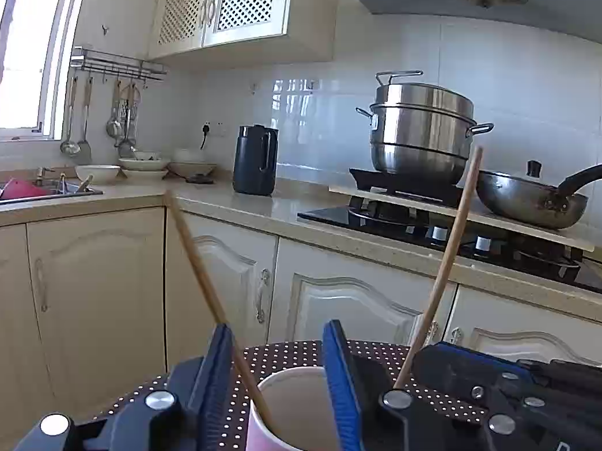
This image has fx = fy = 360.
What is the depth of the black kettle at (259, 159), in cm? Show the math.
Physical size: about 13.4 cm
Edge pixels: (235, 157), (275, 161)
Apparent size = sqrt((275 - 235)^2 + (161 - 157)^2) = 40 px
Depth = focal length * physical size / apparent size = 360 * 13.4 / 40 = 120.6 cm
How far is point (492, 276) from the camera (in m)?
0.545
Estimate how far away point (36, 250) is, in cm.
69.5
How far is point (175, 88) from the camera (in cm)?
154.0
